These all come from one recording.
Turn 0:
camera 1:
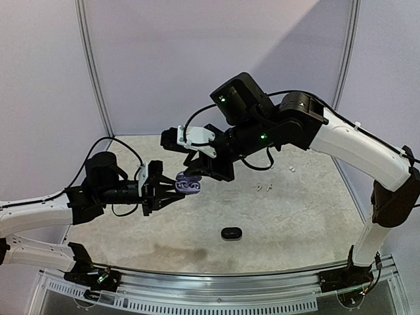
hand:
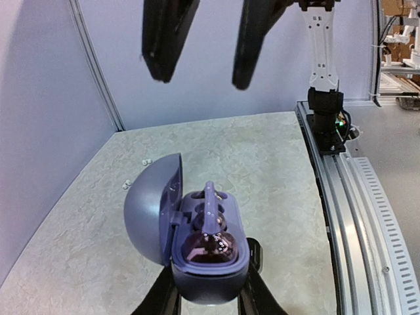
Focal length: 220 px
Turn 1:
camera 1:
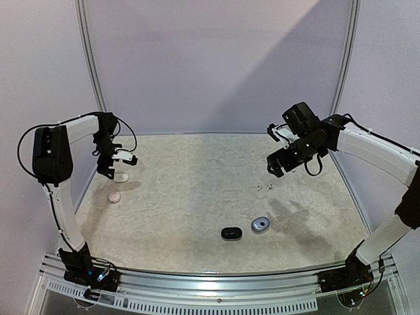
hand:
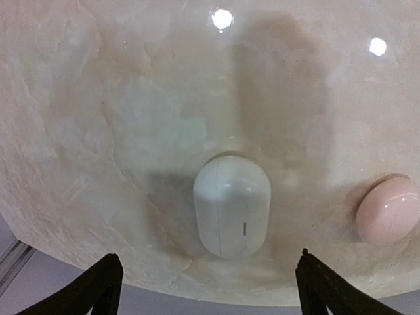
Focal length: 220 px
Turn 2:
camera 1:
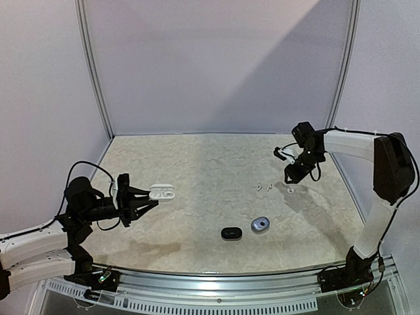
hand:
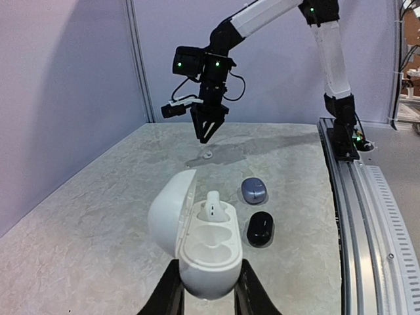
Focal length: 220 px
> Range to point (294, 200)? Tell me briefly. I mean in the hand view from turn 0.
Roughly 402 millimetres.
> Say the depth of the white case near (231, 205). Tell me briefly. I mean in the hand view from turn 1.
Roughly 110 millimetres from the viewpoint.
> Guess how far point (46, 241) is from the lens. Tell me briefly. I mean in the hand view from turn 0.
About 437 millimetres.
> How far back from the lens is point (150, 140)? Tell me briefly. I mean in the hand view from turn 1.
It's about 120 millimetres away.
